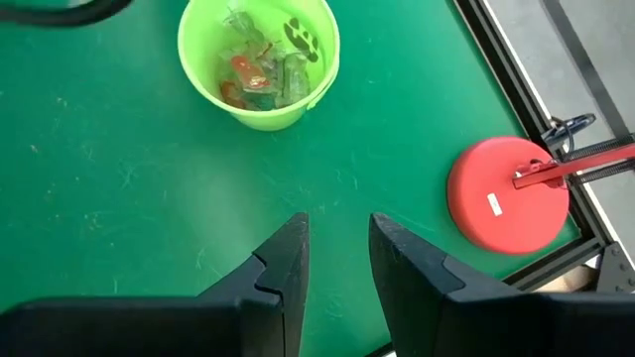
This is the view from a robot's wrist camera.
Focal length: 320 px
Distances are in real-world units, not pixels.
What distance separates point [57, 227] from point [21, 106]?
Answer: around 0.15m
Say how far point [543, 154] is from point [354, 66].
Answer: around 0.26m
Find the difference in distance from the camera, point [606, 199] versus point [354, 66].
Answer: around 0.88m
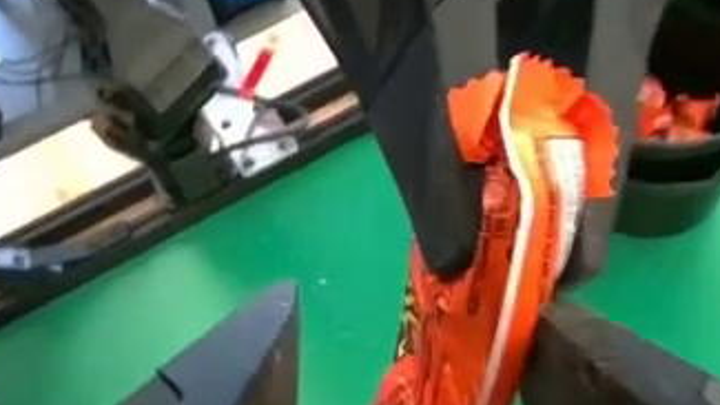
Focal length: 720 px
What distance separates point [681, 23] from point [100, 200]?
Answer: around 0.47m
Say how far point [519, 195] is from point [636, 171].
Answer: around 0.36m
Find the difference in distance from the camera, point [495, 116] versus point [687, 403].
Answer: around 0.03m
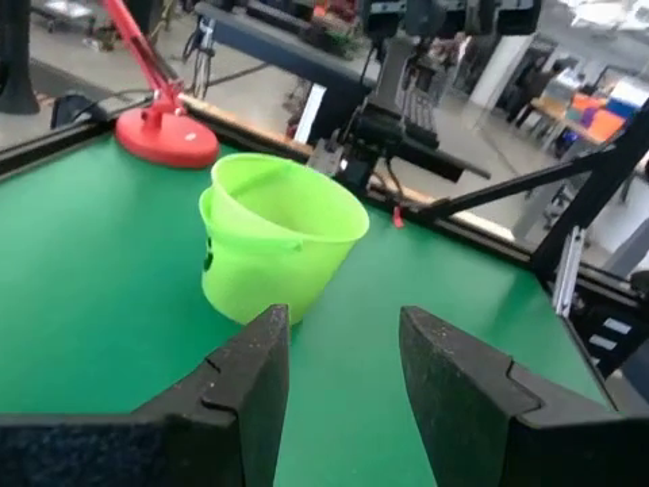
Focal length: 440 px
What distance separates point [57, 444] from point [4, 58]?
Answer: around 3.23m
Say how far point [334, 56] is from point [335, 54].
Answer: around 0.03m
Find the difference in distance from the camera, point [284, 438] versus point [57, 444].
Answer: around 0.28m
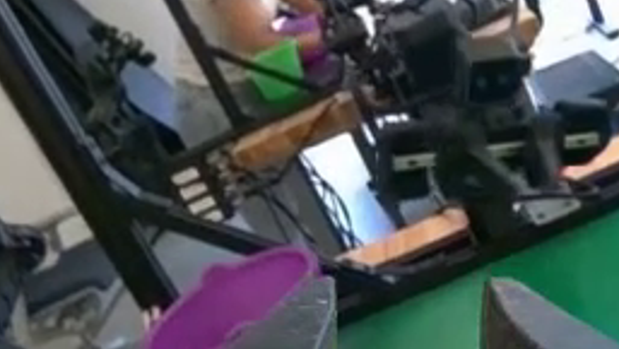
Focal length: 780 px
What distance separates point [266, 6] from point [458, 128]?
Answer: around 1.84m
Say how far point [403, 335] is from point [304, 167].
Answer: around 1.41m
